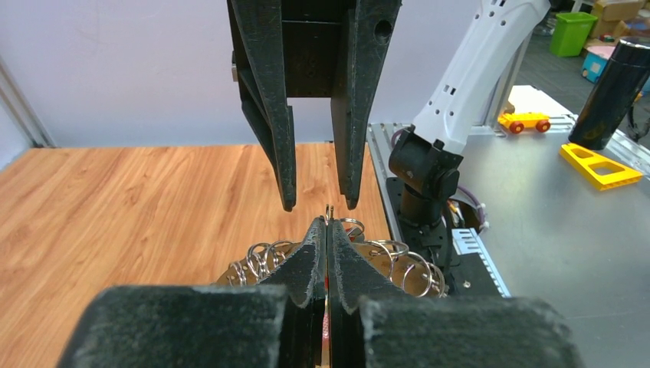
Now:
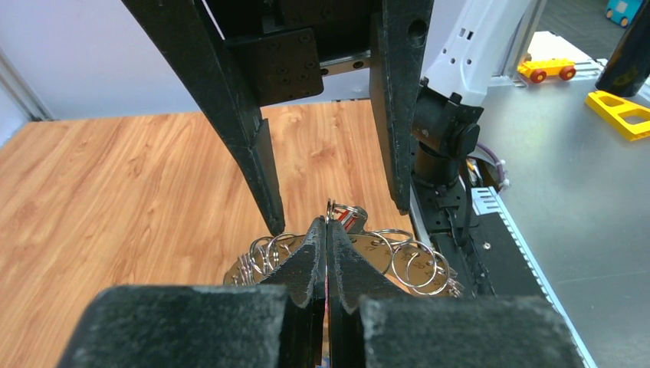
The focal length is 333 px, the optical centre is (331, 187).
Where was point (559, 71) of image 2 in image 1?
[536, 124]
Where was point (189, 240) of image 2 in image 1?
[180, 269]
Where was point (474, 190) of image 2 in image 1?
[455, 231]
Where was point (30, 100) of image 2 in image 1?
[34, 127]
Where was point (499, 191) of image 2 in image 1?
[479, 232]
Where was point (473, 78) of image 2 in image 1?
[454, 128]
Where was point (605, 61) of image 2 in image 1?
[576, 117]
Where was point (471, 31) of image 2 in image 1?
[454, 88]
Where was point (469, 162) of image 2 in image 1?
[452, 204]
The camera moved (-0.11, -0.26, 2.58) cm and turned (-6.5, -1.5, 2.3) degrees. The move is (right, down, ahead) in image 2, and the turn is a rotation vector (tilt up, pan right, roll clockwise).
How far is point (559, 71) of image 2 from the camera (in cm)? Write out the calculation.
Same point in image 1: (536, 124)
Lens distortion: small
With the camera's turn undone = (536, 124) rotated by (6.5, 1.5, -2.3) degrees = (551, 74)
Shift in x = 551 - 559 = -8 px, too small to triangulate
Estimated depth: about 69.0 cm
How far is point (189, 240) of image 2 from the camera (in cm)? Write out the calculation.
Same point in image 1: (180, 269)
Lens distortion: small
With the camera's turn undone = (180, 269) rotated by (6.5, 1.5, -2.3) degrees = (196, 235)
Shift in x = 196 - 189 = 7 px, too small to triangulate
Estimated depth: about 44.3 cm
